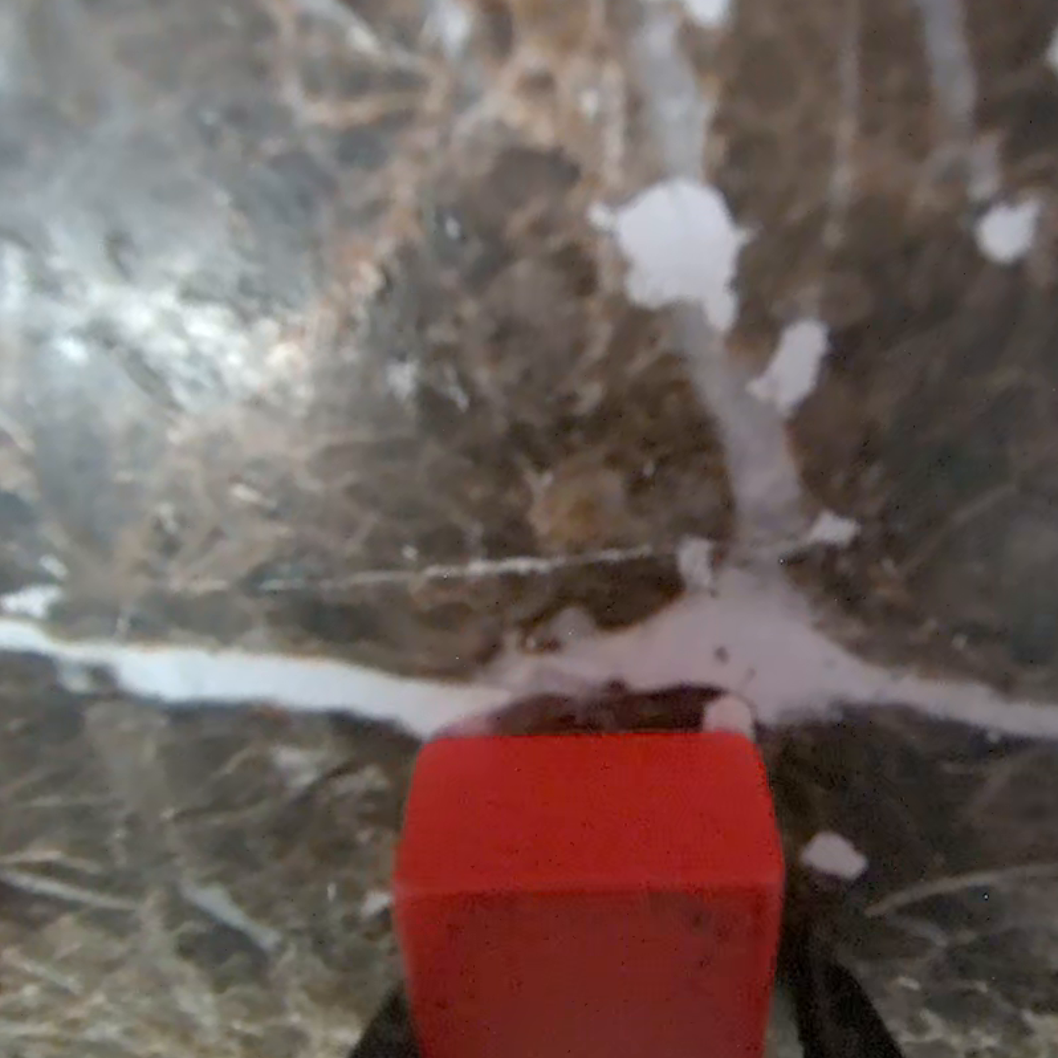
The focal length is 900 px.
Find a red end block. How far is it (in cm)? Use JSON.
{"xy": [589, 857], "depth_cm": 7.0}
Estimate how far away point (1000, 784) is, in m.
0.083
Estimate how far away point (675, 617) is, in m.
0.073
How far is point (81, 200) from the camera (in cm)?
5.7
